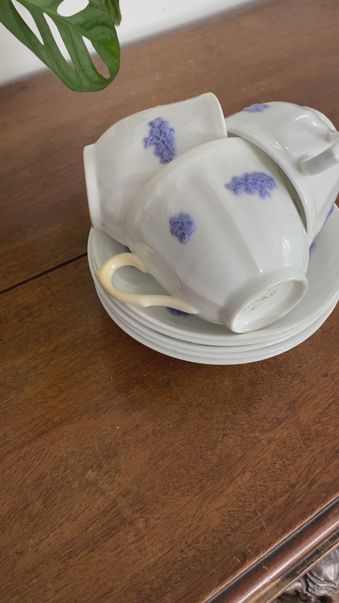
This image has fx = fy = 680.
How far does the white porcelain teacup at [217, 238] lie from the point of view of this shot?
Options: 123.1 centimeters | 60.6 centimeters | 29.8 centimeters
29.8 centimeters
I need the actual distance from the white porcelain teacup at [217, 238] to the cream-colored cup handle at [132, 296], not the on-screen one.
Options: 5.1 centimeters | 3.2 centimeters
5.1 centimeters
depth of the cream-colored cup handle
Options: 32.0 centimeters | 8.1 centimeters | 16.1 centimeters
32.0 centimeters
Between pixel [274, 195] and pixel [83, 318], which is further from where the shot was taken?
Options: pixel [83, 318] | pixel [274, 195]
pixel [83, 318]
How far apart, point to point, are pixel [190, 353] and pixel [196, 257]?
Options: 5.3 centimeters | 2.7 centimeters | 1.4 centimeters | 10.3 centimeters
5.3 centimeters
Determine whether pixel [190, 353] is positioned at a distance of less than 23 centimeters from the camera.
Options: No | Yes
No
